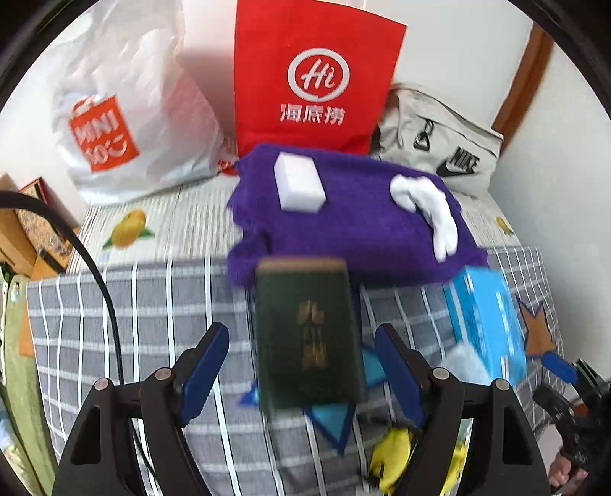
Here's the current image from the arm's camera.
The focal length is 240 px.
1. What is the distance between the camera and pixel (239, 382) (m)?
0.190 meters.
2. Which of the dark green book at (307, 332) or the blue tissue box at (485, 324) is the shorter distance from the camera?
The dark green book.
3. How far is the dark green book at (307, 332) away from the white sponge block at (300, 187) (m)?
0.180 meters.
4. The white sponge block at (300, 187) — depth (m)?
0.274 meters.
5. Report the depth value at the white glove at (428, 210). In m, please.
0.293 meters.
6. Camera distance of pixel (115, 250) (m)?
0.234 meters.
7. The purple towel at (344, 233): less than 0.56 meters from camera? (Y/N)
Y.
8. Given 0.1 meters, is pixel (200, 129) nearer the camera than that? (Y/N)
N.
